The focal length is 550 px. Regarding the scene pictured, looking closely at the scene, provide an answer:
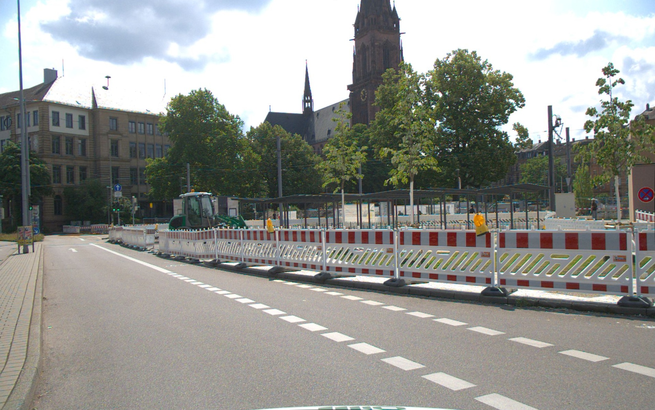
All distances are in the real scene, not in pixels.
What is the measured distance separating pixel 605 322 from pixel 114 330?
21.4 feet

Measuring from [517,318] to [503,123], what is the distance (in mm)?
64480

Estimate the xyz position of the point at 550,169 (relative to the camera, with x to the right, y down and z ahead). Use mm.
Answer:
(12892, -1829, 32583)

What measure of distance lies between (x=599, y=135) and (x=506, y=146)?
55554mm

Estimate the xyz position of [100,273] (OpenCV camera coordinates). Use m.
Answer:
(-6.90, 2.02, 16.36)

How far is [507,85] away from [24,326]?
64.5 metres

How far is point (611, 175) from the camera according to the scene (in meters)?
17.0

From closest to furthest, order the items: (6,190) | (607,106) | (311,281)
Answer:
(311,281)
(607,106)
(6,190)

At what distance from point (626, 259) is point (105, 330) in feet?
47.5

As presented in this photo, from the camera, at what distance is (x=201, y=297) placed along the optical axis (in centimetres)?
1020

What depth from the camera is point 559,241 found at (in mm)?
8915

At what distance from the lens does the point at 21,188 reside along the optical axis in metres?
75.5

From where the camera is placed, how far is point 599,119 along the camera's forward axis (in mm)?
16292

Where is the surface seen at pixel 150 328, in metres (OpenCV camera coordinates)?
(-2.46, 1.63, 7.43)

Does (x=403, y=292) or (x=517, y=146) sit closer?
(x=403, y=292)

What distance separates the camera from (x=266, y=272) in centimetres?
1464

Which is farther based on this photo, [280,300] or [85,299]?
[85,299]

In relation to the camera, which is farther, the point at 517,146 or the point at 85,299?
the point at 517,146

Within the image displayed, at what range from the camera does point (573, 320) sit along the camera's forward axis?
24.3 ft

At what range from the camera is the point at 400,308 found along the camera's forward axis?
8.48m

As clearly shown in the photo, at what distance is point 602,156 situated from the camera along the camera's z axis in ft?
54.8

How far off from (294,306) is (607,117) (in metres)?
12.6

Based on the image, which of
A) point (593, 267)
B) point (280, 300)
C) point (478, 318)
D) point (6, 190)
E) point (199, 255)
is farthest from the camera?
point (6, 190)
